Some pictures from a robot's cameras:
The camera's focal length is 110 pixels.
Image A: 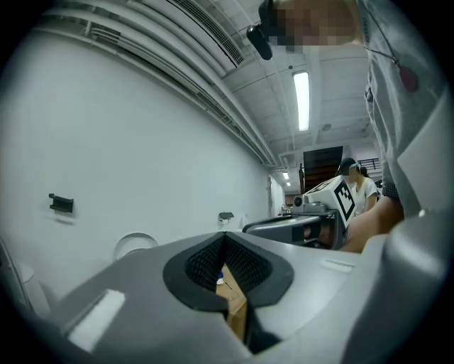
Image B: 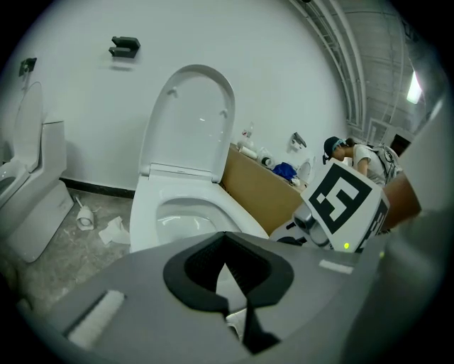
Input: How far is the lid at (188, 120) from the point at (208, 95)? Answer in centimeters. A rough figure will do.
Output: 16
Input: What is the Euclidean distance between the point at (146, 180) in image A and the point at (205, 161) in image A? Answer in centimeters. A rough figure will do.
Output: 78
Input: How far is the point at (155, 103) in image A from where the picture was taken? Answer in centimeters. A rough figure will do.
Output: 87
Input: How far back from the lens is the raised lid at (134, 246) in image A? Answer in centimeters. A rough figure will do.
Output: 48
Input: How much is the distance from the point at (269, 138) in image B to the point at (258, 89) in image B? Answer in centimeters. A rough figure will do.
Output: 45
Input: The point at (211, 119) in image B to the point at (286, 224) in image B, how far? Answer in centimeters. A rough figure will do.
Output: 50
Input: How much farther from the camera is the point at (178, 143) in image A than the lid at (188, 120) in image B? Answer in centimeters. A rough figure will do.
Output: 67
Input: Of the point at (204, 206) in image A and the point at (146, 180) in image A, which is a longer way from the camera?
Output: point at (204, 206) in image A
